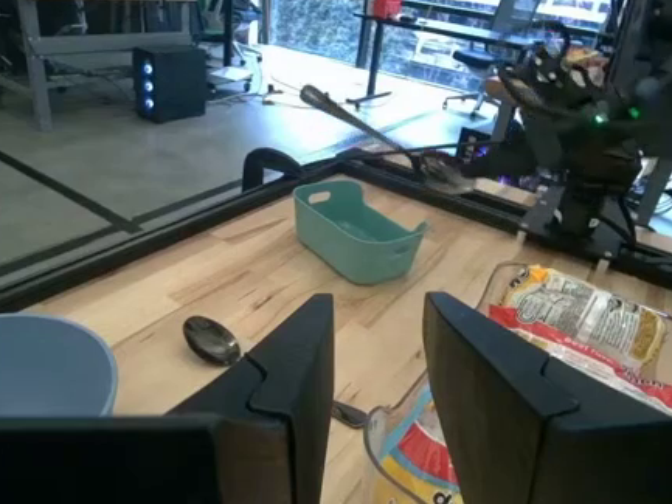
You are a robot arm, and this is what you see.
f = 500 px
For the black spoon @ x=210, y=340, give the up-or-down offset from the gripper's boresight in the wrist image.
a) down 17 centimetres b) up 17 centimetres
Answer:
a)
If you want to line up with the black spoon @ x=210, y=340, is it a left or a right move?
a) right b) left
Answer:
b)
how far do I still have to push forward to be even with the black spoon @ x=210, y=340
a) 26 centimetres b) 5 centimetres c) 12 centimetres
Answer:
a)
